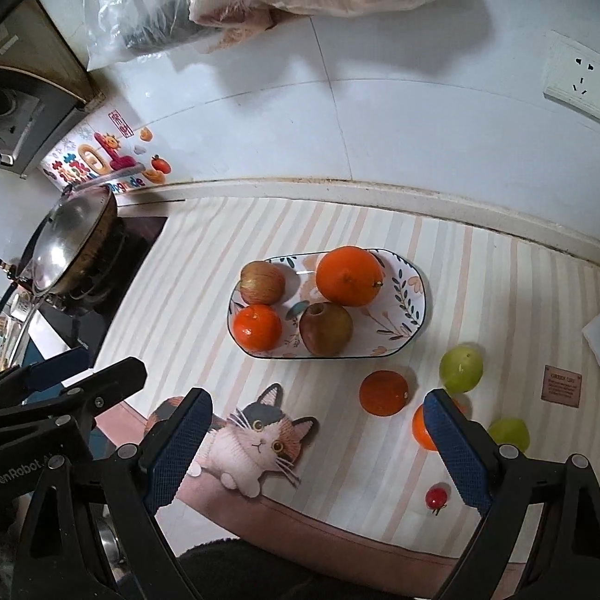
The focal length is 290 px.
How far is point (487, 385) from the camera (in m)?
0.309
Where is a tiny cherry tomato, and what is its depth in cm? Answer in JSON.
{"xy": [437, 497], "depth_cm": 25.6}
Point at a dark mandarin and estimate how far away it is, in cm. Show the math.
Pixel: (384, 393)
Endpoints: (358, 396), (409, 391)
Apparent size = √((409 − 358)² + (396 − 391)²) = 51 px
Real size ≈ 5.7 cm
Depth = focal length × real size / apparent size = 290 × 5.7 / 51 = 32.4 cm
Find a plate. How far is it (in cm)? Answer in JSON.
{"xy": [416, 318], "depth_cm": 34.7}
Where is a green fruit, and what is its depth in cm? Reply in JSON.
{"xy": [461, 369], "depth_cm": 28.0}
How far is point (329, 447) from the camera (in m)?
0.329
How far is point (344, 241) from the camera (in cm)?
45.0
